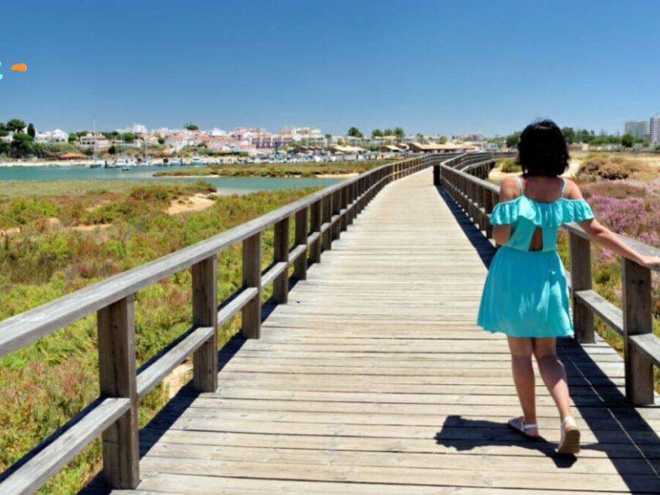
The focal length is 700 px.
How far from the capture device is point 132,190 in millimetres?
40483

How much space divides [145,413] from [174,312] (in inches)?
141

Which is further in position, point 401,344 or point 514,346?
point 401,344

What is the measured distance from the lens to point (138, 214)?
85.1ft

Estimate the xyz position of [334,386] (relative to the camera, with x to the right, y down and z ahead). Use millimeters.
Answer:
(26, 880, 4448)

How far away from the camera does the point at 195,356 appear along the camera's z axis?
14.1 feet

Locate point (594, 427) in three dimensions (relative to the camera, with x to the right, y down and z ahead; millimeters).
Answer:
(1395, 952, 3641)

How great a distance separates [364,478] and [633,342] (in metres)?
1.70

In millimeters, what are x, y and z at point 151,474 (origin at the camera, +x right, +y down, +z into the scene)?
(-816, 1038, 3240)

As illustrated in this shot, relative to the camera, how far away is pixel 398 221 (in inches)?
580

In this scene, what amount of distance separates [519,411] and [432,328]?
2003mm

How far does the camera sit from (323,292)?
7.45 metres

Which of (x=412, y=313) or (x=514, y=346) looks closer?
(x=514, y=346)

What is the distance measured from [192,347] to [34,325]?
5.07 ft

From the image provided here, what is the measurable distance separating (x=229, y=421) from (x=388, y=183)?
24.3 m

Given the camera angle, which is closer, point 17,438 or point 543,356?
point 543,356

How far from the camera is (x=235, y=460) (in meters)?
3.37

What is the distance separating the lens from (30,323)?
2298 millimetres

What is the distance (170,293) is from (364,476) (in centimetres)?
680

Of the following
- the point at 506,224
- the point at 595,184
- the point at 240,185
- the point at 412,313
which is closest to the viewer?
the point at 506,224

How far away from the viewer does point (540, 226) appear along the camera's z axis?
3.12 m

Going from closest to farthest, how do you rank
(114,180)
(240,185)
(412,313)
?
(412,313), (240,185), (114,180)

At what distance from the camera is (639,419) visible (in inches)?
146
